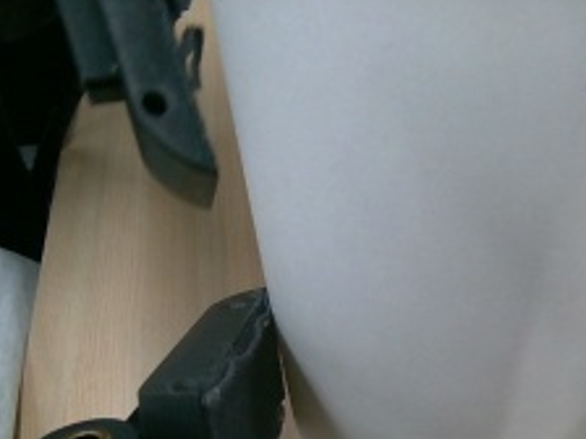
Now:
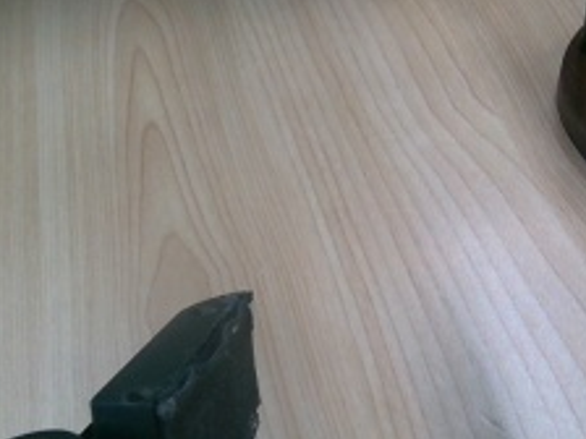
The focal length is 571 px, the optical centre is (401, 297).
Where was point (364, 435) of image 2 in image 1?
out of view
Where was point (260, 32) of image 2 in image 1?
hidden
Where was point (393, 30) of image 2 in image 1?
hidden
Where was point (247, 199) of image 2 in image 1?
hidden
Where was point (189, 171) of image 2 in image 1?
hidden
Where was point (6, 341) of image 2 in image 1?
hidden
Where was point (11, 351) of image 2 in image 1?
hidden
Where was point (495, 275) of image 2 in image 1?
out of view
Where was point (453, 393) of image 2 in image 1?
out of view
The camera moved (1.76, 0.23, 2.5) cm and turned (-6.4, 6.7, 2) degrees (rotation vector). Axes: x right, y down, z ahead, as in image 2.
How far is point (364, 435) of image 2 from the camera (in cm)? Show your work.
In image 1: out of view, so can't triangulate
Depth ≈ 16.4 cm
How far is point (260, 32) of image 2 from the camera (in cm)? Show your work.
In image 1: hidden, so can't triangulate
Depth ≈ 25.3 cm
